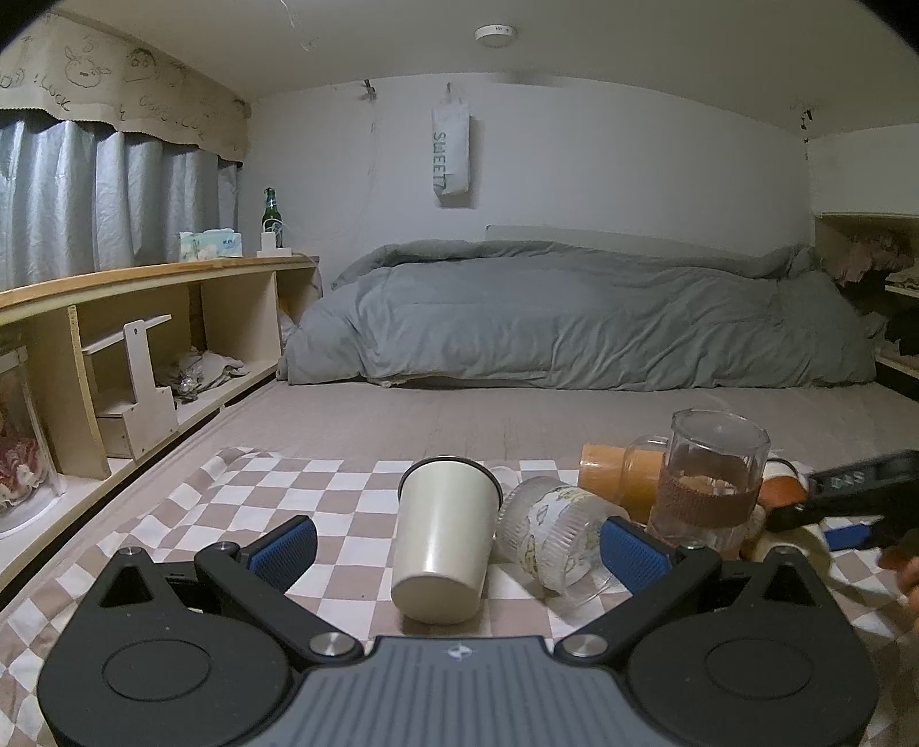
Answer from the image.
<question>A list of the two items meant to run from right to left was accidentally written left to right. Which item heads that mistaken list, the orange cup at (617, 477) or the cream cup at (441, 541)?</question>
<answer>The cream cup.</answer>
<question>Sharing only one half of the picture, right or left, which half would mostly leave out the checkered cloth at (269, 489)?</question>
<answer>Right.</answer>
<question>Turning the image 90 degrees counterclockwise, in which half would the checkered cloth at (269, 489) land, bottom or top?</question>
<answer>Bottom.</answer>
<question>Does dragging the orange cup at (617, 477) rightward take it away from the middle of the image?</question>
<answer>Yes.</answer>
